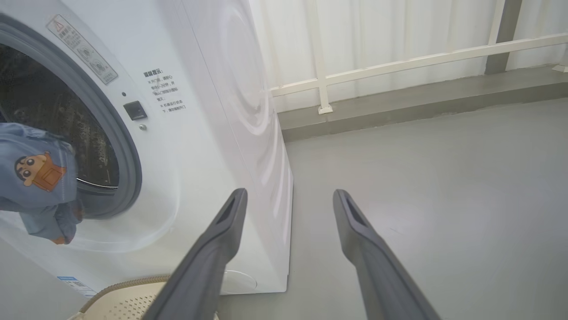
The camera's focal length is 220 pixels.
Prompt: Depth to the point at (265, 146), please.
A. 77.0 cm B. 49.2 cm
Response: B.

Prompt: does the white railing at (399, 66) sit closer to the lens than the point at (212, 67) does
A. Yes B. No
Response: B.

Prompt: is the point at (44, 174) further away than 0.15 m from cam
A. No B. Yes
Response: B.

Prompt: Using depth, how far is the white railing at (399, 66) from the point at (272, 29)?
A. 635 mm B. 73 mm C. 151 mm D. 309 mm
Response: A.

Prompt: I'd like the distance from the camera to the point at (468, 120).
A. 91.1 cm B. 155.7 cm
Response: A.

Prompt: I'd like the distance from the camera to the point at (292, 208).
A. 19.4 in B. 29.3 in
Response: B.

